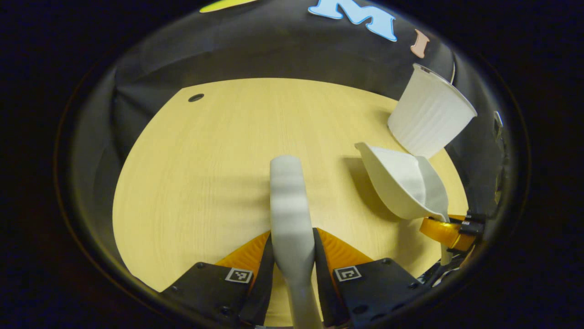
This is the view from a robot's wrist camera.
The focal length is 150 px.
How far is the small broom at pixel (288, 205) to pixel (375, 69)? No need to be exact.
about 24 inches
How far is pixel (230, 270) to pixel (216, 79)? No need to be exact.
about 23 inches
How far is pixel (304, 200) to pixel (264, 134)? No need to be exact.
about 8 inches
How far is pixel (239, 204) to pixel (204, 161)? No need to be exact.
about 5 inches
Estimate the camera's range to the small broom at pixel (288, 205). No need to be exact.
about 5 inches
